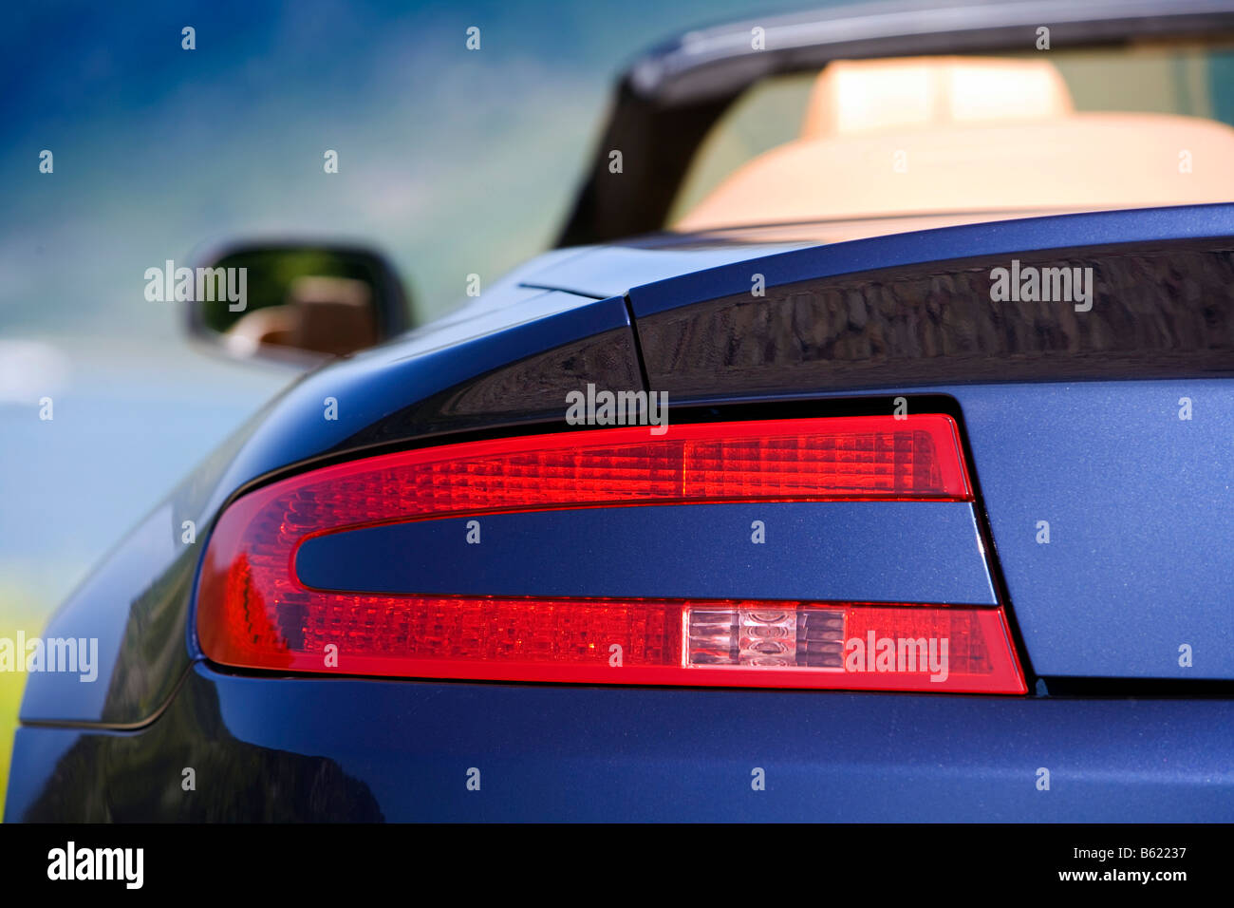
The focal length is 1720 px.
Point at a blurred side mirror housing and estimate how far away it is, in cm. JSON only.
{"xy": [296, 302], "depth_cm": 176.5}
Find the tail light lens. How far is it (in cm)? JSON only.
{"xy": [605, 625], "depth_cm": 90.7}
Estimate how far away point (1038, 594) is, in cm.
88.6
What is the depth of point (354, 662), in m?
0.922
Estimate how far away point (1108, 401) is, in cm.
87.6
